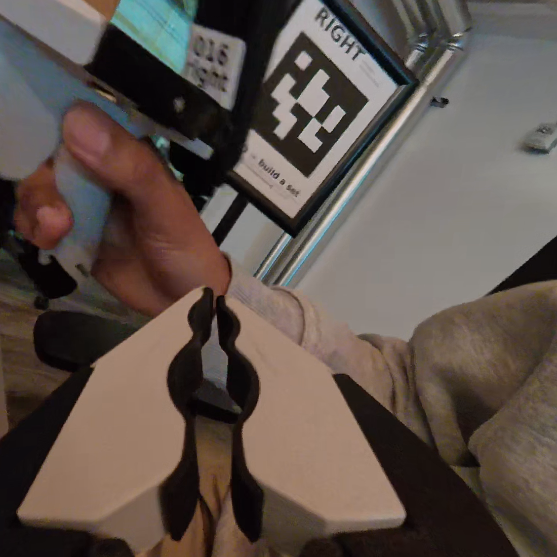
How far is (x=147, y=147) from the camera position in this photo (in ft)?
0.552

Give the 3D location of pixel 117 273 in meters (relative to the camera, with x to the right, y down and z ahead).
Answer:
(-0.088, -0.002, 0.210)

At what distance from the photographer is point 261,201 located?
736 mm

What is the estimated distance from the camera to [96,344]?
34.1 centimetres

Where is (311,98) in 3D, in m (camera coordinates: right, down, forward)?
(0.042, -0.281, 0.713)

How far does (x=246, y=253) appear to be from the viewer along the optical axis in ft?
11.184

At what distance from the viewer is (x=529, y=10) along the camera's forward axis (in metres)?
2.957

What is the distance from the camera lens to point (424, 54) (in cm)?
306.5

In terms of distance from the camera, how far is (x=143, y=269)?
0.211 m

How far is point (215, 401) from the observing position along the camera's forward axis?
14.76 inches

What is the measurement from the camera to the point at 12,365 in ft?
4.085
